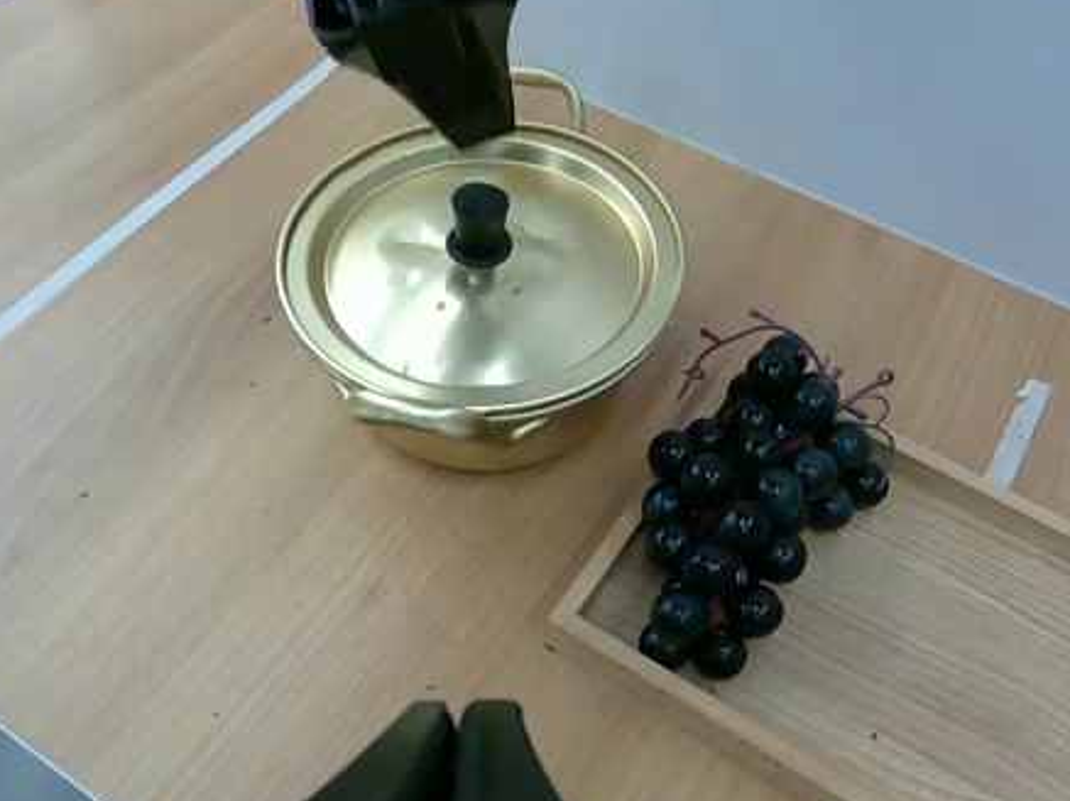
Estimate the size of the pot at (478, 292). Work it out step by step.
Physical span ≈ 16.5 cm
Opposite edges: (396, 135), (589, 431)
Apparent span = √((589 - 396)² + (431 - 135)²) = 353 px
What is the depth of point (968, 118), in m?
0.452
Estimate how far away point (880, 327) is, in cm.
48.4
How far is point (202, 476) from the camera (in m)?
0.420
